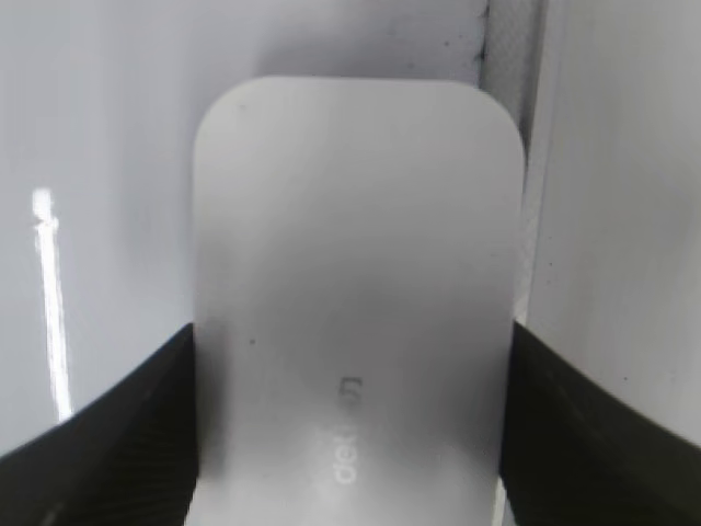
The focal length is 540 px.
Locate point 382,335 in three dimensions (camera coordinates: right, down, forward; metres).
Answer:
(0.006, 0.017, 0.100)

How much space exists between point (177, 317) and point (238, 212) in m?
0.067

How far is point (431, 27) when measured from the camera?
0.132m

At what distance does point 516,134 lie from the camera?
0.317 feet

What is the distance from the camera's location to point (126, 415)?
80 millimetres

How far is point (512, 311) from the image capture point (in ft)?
0.330

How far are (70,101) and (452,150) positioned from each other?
0.343ft

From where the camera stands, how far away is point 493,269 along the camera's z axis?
99 mm

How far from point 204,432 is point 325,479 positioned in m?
0.025

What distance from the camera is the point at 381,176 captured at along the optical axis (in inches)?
3.81

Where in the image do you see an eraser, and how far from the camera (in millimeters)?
(356,274), 98 millimeters

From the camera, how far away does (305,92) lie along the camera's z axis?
96 mm

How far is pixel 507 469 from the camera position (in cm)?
10.6

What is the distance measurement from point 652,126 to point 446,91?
7.6 centimetres

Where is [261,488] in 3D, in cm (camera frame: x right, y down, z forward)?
(-1.8, 4.7, 10.3)

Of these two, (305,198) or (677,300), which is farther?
(677,300)

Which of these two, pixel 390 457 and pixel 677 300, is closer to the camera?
pixel 390 457

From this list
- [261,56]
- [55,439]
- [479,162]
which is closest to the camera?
[55,439]
